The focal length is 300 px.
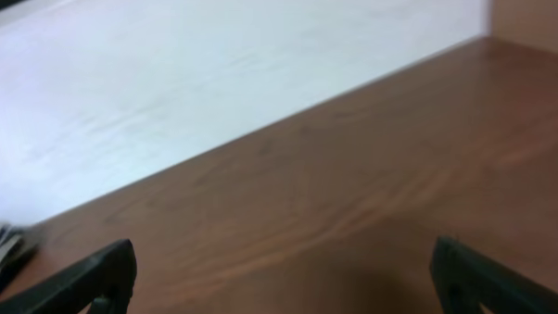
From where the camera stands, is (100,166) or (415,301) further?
(100,166)

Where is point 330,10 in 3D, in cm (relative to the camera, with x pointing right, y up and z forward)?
(9.8, 28.0, 56.7)

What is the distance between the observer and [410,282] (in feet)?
0.99

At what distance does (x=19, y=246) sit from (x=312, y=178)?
1.848 feet

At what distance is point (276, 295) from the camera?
34.3cm

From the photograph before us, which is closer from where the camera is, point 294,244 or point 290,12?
point 294,244

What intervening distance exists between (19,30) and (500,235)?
72.7cm

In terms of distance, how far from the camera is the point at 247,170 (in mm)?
552

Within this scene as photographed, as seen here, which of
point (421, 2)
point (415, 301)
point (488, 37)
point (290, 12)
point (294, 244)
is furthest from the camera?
point (488, 37)

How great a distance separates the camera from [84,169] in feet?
2.05

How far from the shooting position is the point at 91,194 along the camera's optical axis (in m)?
0.66

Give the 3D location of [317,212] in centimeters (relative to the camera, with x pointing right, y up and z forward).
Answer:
(5.3, -7.7, 41.9)

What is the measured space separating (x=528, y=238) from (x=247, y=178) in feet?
1.28

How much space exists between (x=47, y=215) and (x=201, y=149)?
1.246 feet

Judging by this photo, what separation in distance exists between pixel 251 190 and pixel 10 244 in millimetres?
447

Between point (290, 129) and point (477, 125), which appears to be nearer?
point (477, 125)

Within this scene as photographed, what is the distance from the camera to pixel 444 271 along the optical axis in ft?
0.28

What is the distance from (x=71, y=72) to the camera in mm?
524

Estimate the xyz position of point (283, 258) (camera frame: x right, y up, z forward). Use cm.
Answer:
(0.5, -12.7, 37.8)

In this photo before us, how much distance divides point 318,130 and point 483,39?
0.43m

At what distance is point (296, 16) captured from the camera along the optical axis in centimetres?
55.7

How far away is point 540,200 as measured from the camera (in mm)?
321

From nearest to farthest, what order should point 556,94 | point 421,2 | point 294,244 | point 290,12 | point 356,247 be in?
point 356,247
point 294,244
point 556,94
point 290,12
point 421,2
